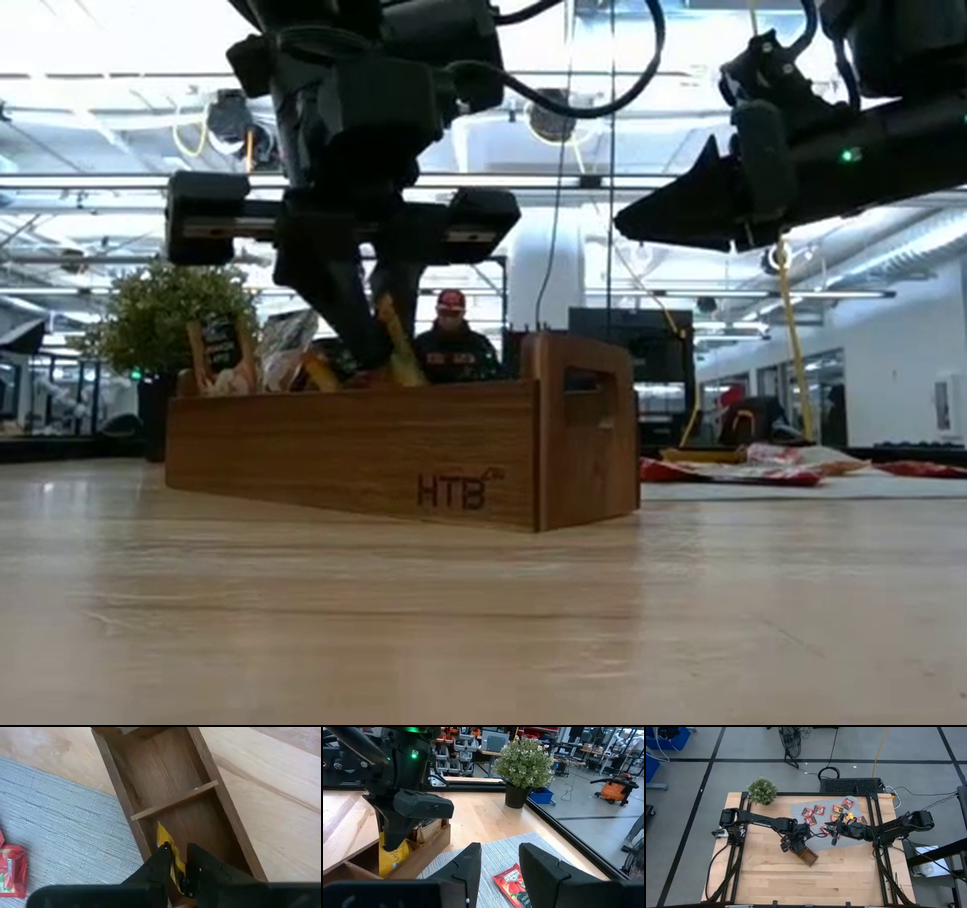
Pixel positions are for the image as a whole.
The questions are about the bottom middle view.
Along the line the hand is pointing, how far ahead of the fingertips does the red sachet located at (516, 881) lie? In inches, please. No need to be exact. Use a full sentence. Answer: The axial distance from the jaws to the red sachet located at (516, 881) is 5 in.
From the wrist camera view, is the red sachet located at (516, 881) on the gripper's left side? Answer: No
